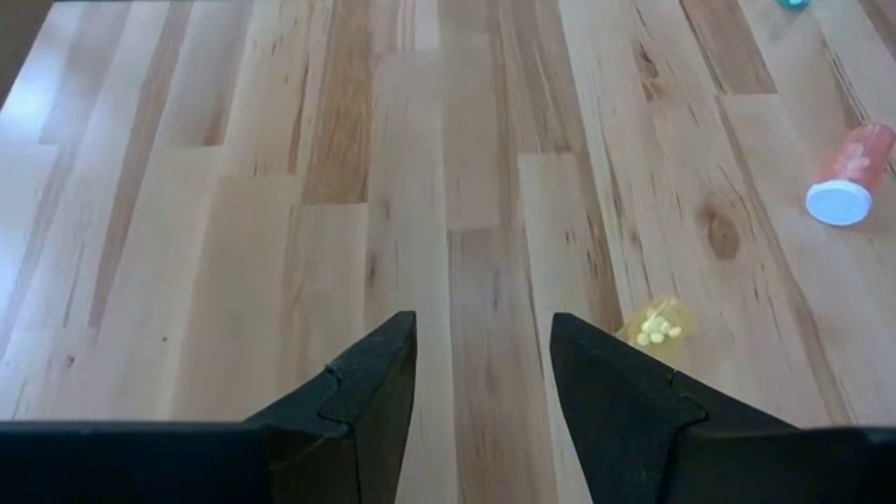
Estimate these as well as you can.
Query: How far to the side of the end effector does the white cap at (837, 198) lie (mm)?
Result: 197 millimeters to the right.
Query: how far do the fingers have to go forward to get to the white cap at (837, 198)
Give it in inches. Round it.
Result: Around 6 inches.
